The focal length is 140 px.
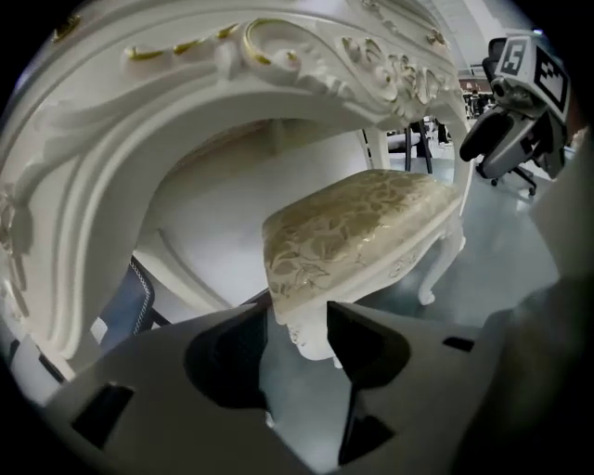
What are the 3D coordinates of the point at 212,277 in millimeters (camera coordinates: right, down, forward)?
(-298, 147, 440)

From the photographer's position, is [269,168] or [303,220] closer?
[303,220]

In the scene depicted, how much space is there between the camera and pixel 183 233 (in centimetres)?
39.0

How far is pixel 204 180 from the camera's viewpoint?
0.365 m

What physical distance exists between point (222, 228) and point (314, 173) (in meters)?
0.402

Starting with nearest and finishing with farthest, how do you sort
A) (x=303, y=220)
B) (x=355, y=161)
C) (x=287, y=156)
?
1. (x=303, y=220)
2. (x=287, y=156)
3. (x=355, y=161)

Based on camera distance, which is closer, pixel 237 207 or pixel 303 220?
pixel 303 220

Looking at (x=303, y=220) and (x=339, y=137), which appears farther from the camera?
(x=339, y=137)

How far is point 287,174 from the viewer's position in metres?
0.480

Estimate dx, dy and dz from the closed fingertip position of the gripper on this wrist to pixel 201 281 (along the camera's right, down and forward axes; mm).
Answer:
(-311, 92, 277)

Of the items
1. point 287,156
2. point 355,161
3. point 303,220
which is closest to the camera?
point 303,220

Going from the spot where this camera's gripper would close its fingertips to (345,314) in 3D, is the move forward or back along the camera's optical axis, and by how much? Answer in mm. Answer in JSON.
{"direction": "back", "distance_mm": 34}

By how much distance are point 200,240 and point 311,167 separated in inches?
19.14

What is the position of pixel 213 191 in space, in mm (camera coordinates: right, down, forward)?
(-260, -142, 393)

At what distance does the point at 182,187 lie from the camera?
0.340 m

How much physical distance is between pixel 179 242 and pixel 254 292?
328mm

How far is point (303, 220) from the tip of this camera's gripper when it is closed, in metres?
0.117

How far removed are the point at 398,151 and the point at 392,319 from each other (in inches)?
38.38

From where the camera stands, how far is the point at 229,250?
0.468 m

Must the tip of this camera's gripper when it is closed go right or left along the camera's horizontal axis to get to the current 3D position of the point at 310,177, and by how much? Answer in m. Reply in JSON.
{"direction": "right", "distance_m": 0.048}

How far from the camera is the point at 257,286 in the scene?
523 millimetres

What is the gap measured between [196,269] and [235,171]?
0.362 meters

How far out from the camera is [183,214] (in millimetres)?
372

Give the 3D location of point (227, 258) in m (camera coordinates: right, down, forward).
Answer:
(-0.246, 0.079, 0.469)

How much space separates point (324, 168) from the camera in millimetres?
540

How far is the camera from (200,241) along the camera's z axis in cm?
42.1

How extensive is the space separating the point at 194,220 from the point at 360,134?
792 mm
